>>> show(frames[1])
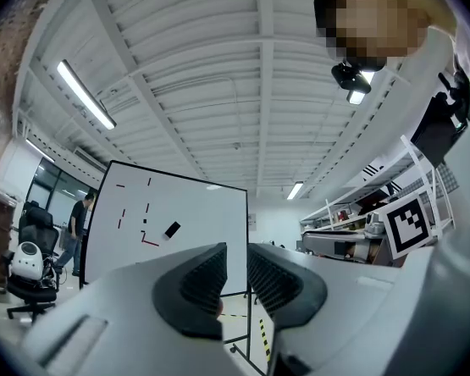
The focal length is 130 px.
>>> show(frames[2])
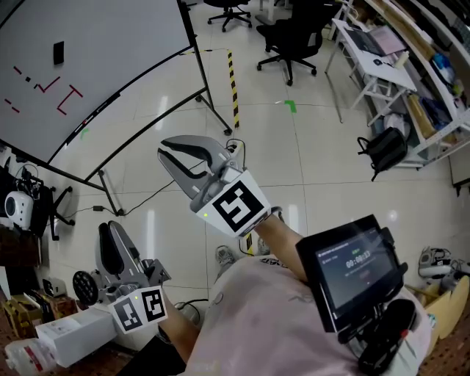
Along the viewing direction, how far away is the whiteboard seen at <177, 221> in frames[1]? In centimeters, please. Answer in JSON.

{"result_cm": 84}

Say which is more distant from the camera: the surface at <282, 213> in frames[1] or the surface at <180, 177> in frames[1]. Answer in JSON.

{"result": "surface at <282, 213> in frames[1]"}

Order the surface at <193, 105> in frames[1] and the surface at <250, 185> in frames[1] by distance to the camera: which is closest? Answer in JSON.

{"result": "surface at <193, 105> in frames[1]"}

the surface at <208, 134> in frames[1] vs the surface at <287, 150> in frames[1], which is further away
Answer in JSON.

{"result": "surface at <287, 150> in frames[1]"}

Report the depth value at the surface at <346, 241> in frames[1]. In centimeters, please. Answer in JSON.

{"result_cm": 13}

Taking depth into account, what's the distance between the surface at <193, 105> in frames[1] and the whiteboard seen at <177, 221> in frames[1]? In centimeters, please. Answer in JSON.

{"result_cm": 158}

